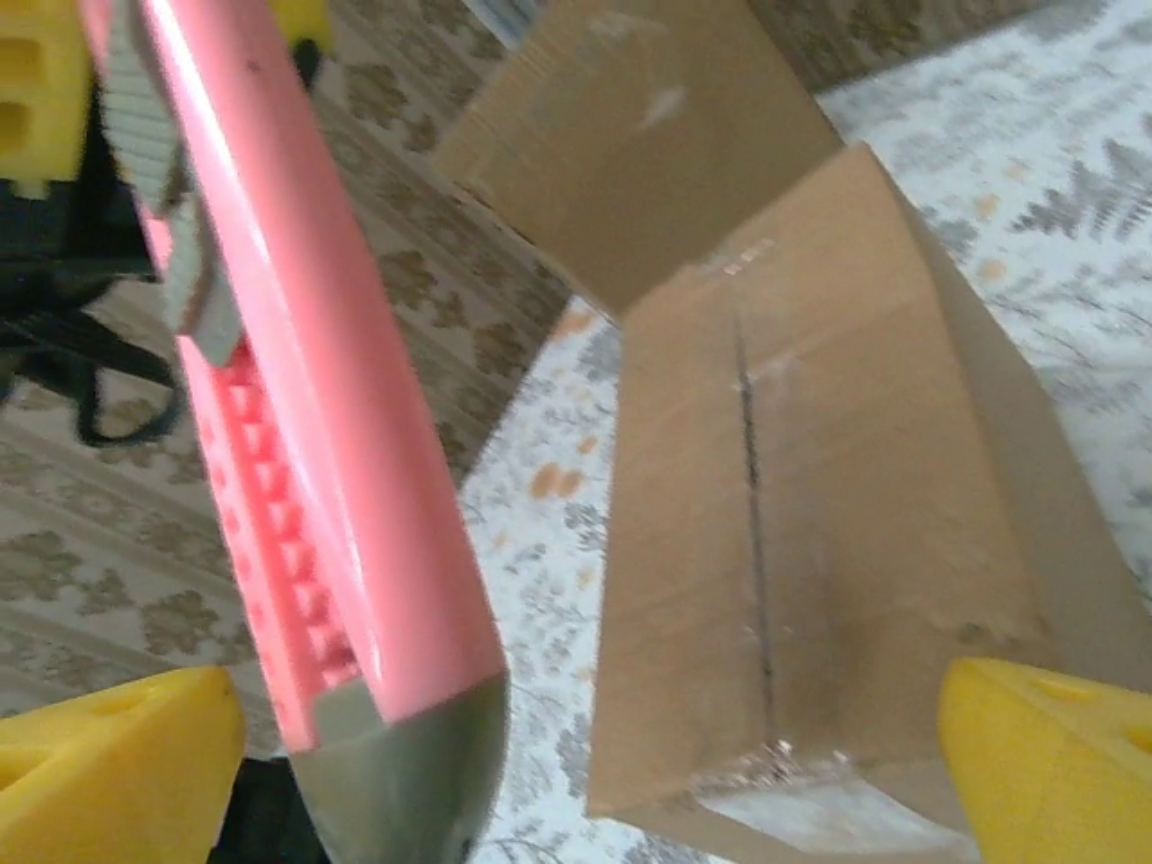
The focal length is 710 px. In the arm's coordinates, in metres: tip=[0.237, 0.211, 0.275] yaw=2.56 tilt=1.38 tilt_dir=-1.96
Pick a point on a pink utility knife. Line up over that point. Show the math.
Pink utility knife: pixel (369, 616)
Going straight down, the gripper lands at: (590, 699)
Offset right in the image ≈ 0.014 m (measured in the arm's xy plane; from this camera angle, the point appears left of the landing spot)
Offset up in the image ≈ -0.015 m (measured in the arm's xy plane; from this camera angle, the point appears above the landing spot)
Image right, in the arm's axes = (cos(yaw), sin(yaw)) = (cos(2.56), sin(2.56)) = (-0.836, 0.549)
Image up, in the arm's axes = (-sin(yaw), cos(yaw)) = (-0.549, -0.836)
Move = offset right × image right + offset up × image up = 0.014 × (-0.836, 0.549) + (-0.015) × (-0.549, -0.836) = (-0.003, 0.020) m
Target = tip + move = (0.237, 0.211) + (-0.003, 0.020) = (0.234, 0.231) m
Length of the move = √((-0.003)² + 0.020²) = 0.02022 m
Lined up before the move (within 0.02 m)? 0.02022 ≥ 0.02, so no
